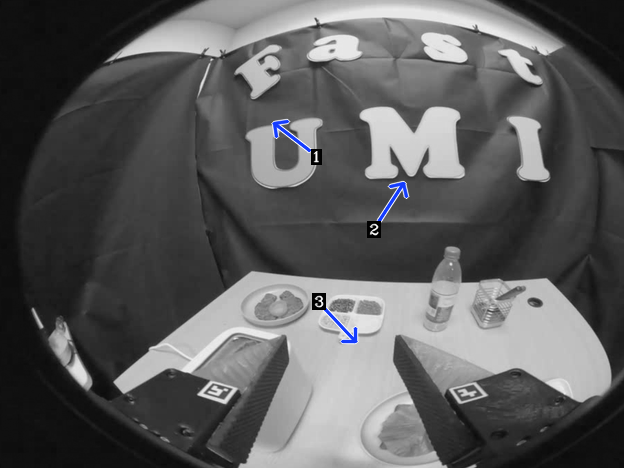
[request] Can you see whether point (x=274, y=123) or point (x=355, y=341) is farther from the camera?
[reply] I'd go with point (x=274, y=123).
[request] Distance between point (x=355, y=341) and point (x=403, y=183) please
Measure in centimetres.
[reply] Just about 57.9 centimetres.
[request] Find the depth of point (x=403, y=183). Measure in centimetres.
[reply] Looks like 68.8 centimetres.
